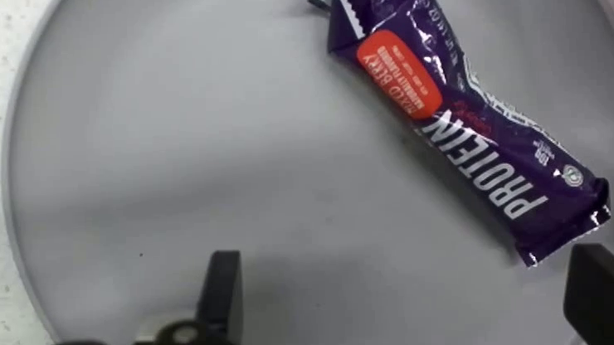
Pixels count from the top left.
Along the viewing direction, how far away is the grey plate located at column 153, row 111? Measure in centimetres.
25.2
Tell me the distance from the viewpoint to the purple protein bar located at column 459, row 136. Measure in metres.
0.230
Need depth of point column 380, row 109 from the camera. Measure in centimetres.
25.4
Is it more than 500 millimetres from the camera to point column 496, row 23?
no
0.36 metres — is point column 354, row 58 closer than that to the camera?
yes
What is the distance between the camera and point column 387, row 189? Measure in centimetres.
26.3
